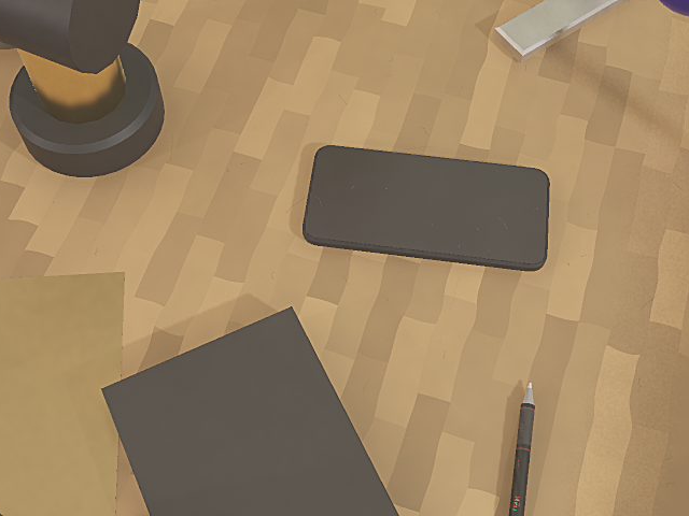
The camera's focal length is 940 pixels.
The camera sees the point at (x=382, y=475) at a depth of 52.0 cm.
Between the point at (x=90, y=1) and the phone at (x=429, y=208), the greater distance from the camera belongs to the phone at (x=429, y=208).
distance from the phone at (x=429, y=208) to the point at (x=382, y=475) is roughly 17.1 cm
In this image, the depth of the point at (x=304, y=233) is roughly 58.3 cm.
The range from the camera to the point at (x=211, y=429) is 50.8 cm.
